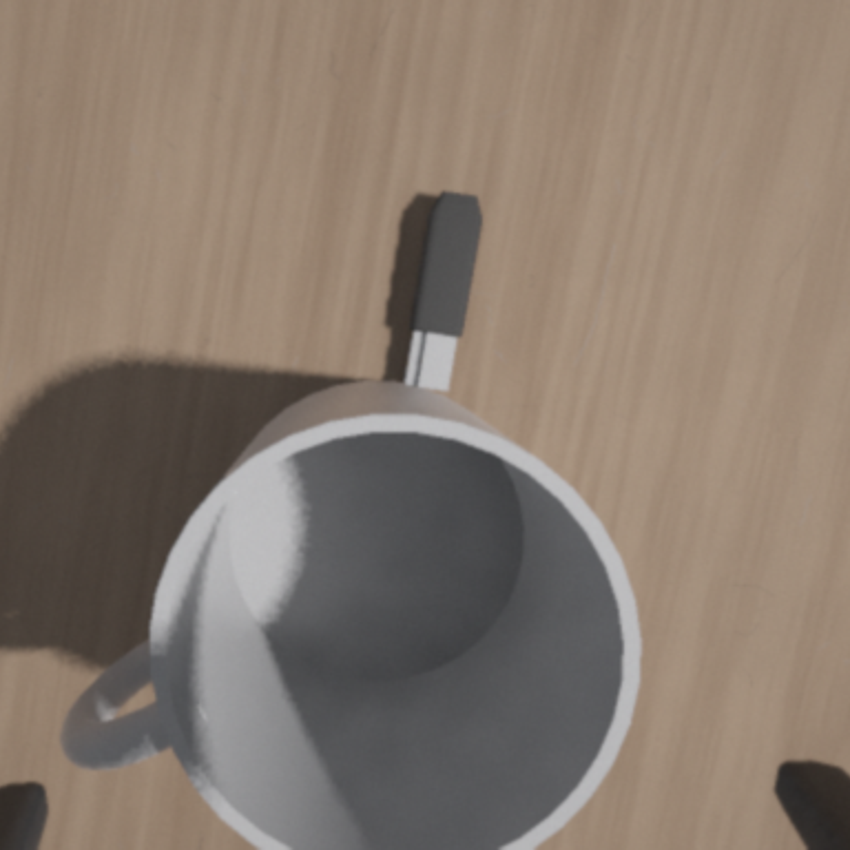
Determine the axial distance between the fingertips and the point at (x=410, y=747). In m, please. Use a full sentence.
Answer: The gripper's remaining advance to be level with the point at (x=410, y=747) is 0.099 metres.
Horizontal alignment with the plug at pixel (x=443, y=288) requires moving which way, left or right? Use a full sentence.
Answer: To grasp the plug at pixel (x=443, y=288), the jaws have to slide right.
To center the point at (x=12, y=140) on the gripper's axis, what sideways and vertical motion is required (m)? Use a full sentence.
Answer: To face the point at (x=12, y=140) head-on, the hand should translate 0.093 metres to the left and 0.053 metres up.
